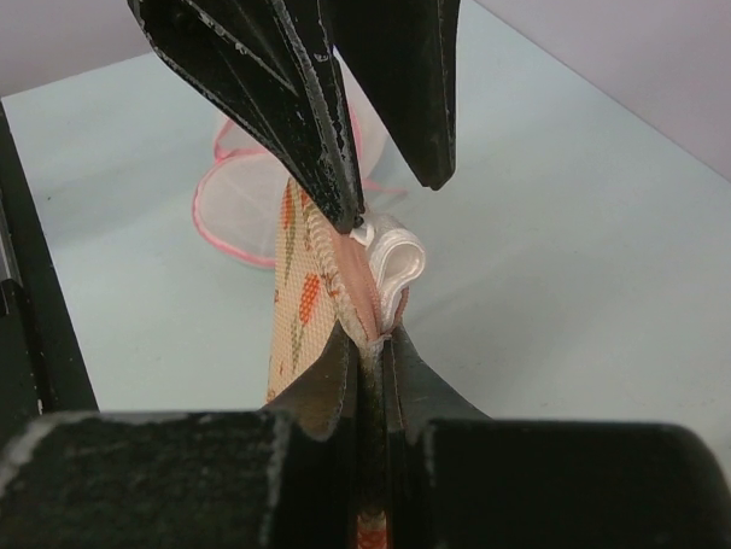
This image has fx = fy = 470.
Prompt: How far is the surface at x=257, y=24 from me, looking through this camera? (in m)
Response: 0.113 m

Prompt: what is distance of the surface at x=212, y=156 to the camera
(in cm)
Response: 56.8 cm

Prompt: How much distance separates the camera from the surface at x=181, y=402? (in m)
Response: 0.402 m

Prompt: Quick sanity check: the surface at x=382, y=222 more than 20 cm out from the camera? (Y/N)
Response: N

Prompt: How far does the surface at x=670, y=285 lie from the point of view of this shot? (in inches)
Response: 18.3 in

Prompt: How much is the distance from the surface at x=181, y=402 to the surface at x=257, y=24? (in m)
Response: 0.358 m

